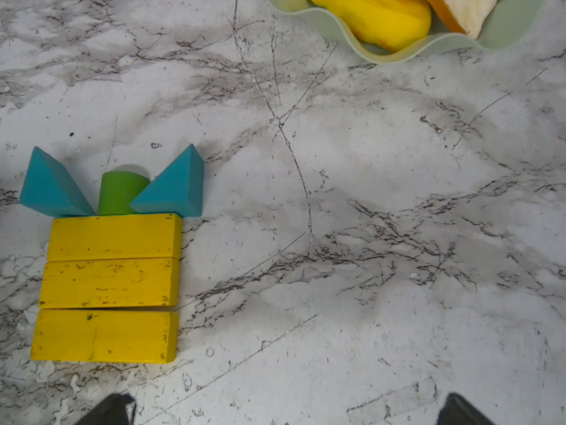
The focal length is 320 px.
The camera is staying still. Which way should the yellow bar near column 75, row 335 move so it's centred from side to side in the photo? right
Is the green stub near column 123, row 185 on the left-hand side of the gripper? yes
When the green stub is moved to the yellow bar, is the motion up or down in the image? down
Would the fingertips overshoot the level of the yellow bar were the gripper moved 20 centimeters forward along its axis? yes
